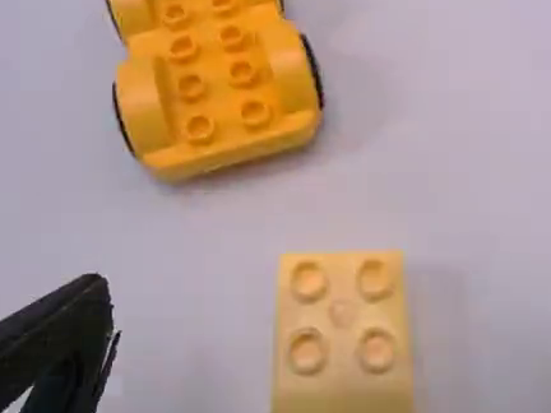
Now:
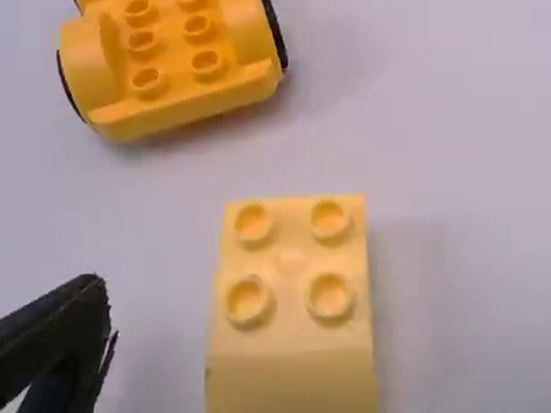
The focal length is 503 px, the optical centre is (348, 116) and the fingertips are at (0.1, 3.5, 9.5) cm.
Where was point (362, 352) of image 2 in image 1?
[406, 398]
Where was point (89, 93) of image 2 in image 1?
[145, 138]
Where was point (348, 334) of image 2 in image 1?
[392, 380]
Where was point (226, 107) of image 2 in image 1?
[270, 151]
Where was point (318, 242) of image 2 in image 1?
[365, 298]
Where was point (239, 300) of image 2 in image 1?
[298, 348]
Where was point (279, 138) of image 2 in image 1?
[318, 178]
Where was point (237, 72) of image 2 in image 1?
[281, 121]
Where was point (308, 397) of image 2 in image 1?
out of view
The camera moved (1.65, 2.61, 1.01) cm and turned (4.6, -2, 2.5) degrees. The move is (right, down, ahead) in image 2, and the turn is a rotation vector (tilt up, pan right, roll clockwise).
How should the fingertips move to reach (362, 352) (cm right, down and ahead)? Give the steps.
In image 1: (406, 398)
Lens distortion: small
With the camera's turn undone = (406, 398) rotated by (-4.6, 2, -2.5) degrees = (441, 452)
Shift in y = 452 - 352 = 100 px
Pixels from centre = 452 - 116 = 336 px
Depth = (focal length × move down - pixels from centre × move ahead) / shift = (503 × 2.61 - 336 × 1.01) / 100 = (1312.83 - 339.36) / 100 = 973.47 / 100 = 9.7 cm
Right of the camera = (x - centre x) × depth / focal length = (362 - 348) × 9.7 / 503 = 0.3 cm
Down from the camera = (y - centre y) × depth / focal length = (352 - 116) × 9.7 / 503 = 4.6 cm
From the fingertips = (right, down, depth) - fingertips = (0.3, 4.6, 9.7) - (0.1, 3.5, 9.5) = (0.2, 1.1, 0.2) cm
If I closed now, would that point be between the fingertips? maybe
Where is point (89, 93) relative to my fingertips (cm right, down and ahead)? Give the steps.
In image 1: (145, 138)
Lens distortion: small
With the camera's turn undone = (145, 138) rotated by (-4.6, 2, -2.5) degrees = (166, 187)
Shift in y = 187 - 93 = 94 px
Pixels from centre = 187 - 116 = 71 px
Depth = (focal length × move down - pixels from centre × move ahead) / shift = (503 × 2.61 - 71 × 1.01) / 94 = (1312.83 - 71.71) / 94 = 1241.12 / 94 = 13.2 cm
Right of the camera = (x - centre x) × depth / focal length = (89 - 348) × 13.2 / 503 = -6.8 cm
Down from the camera = (y - centre y) × depth / focal length = (93 - 116) × 13.2 / 503 = -0.6 cm
From the fingertips = (right, down, depth) - fingertips = (-6.8, -0.6, 13.2) - (0.1, 3.5, 9.5) = (-6.9, -4.1, 3.7) cm
If I closed now, would that point be between the fingertips? no
